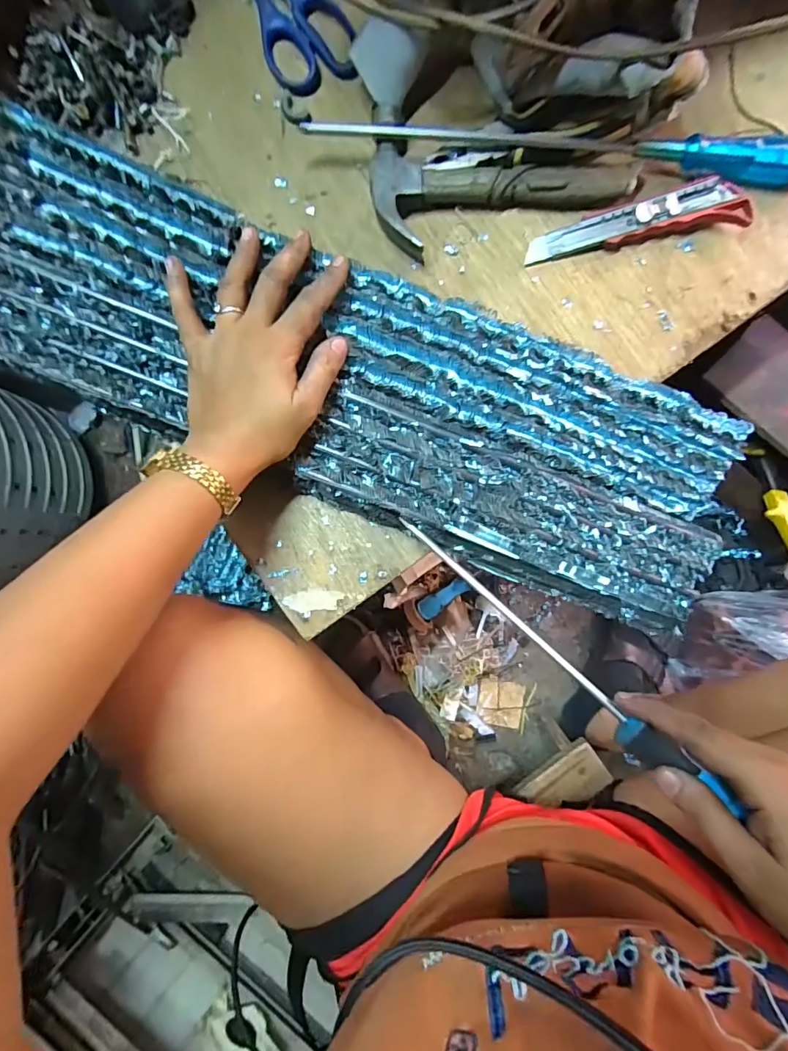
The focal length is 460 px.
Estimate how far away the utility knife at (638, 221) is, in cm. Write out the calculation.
Opposite edges: (530, 243), (750, 201)
Actual size across the view ≈ 17.3 cm
Size in pixels = √((750 − 530)² + (243 − 201)²) = 224 px
Distance = focal length × actual size ÷ size in pixels = 460 × 17.3 ÷ 224 = 35.5 cm
